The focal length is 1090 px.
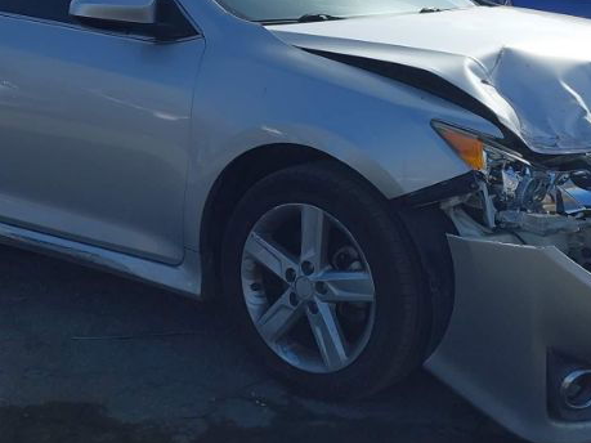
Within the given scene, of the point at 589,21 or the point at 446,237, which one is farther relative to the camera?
the point at 589,21

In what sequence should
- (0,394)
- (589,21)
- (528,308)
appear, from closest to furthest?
(528,308), (0,394), (589,21)

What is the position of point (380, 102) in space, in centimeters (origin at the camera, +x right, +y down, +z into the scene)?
(25, -36, 324)

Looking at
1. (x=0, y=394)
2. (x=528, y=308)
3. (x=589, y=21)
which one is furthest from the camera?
(x=589, y=21)

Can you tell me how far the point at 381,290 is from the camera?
10.5ft

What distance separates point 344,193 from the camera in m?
3.24

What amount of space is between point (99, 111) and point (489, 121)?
1.42 meters

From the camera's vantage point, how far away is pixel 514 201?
3.09 m

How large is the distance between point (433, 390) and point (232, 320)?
71 cm

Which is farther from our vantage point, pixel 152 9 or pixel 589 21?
pixel 589 21

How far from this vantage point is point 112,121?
3.78 meters

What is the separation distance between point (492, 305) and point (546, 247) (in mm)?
237

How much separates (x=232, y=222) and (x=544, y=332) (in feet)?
3.54

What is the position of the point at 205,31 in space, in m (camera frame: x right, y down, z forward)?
(-0.31, -0.65, 3.65)

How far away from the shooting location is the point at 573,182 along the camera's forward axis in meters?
3.15

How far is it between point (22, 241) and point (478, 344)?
189cm

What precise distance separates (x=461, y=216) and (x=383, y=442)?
718mm

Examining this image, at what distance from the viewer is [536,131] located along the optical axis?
3.16 metres

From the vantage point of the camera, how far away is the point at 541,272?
2.94m

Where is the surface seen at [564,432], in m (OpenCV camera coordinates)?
(0.74, 0.58, 3.06)

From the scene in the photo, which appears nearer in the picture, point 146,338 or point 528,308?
point 528,308

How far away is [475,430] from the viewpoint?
3.38 metres

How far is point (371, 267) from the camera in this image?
3217 mm
